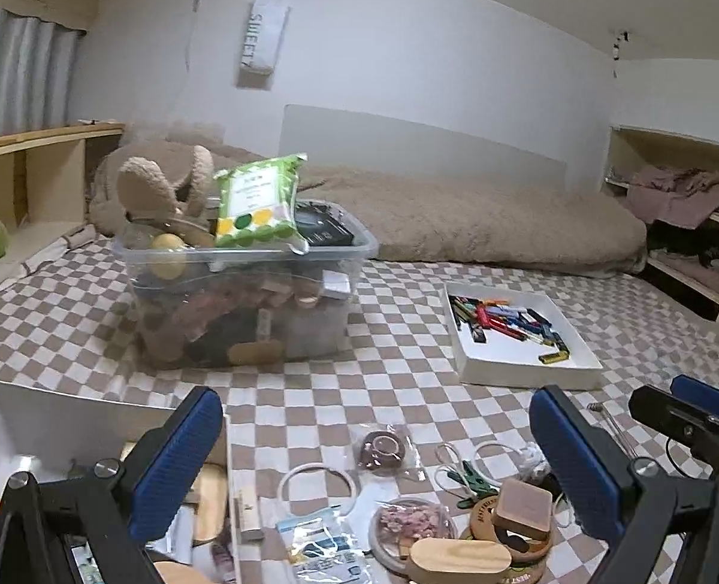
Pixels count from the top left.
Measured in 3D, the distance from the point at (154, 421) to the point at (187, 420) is 9.8 in.
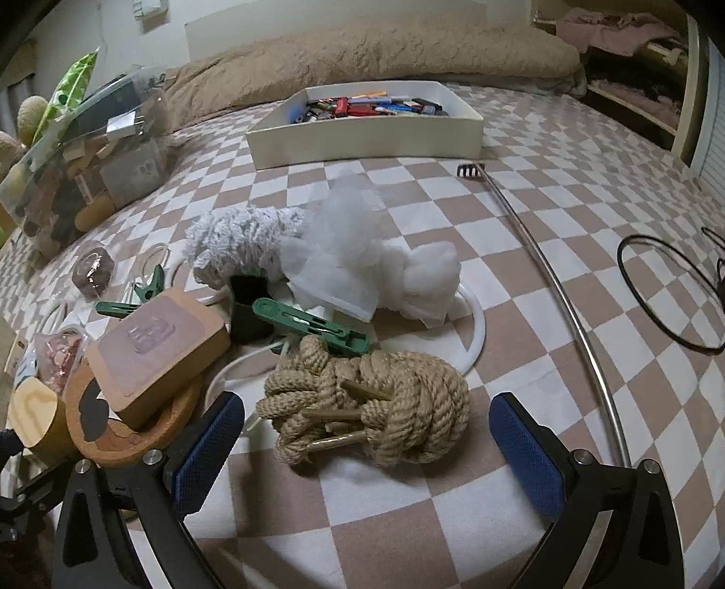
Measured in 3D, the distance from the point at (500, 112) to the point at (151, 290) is 24.7 in.
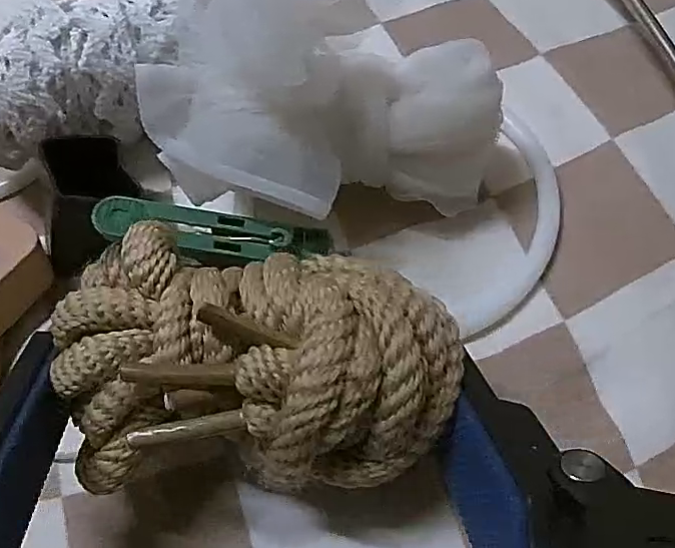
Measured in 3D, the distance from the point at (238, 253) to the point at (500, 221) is 2.5 in.
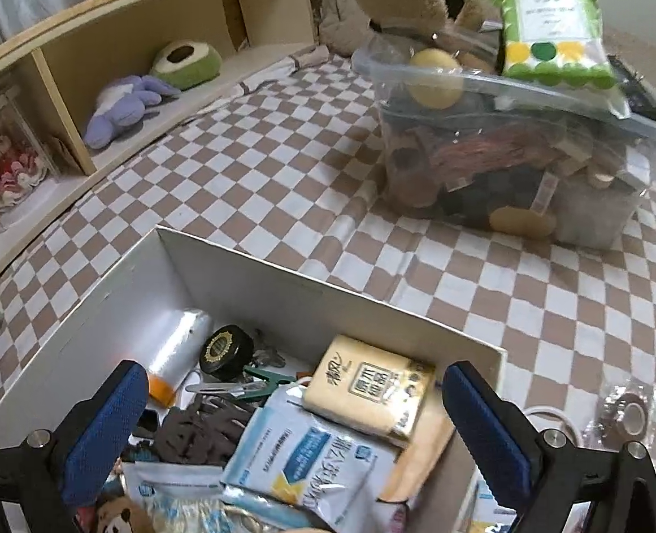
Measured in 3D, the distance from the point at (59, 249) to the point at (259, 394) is 15.2 in.
